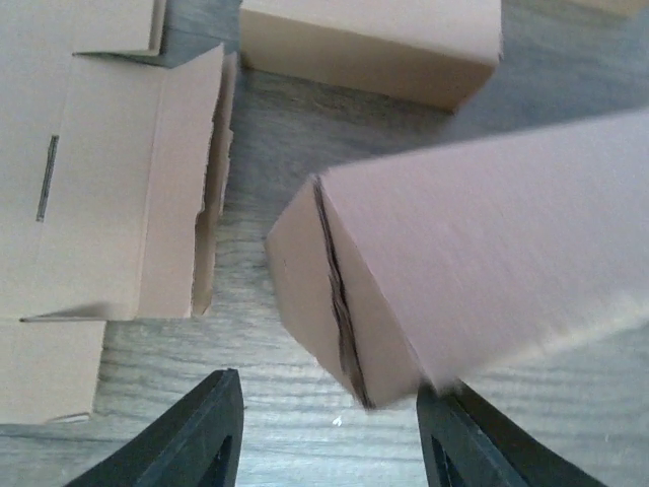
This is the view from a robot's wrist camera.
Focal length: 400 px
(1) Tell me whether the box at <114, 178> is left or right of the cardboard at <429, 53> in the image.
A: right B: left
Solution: B: left
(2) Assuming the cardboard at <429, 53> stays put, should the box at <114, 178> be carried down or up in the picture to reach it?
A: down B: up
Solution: B: up
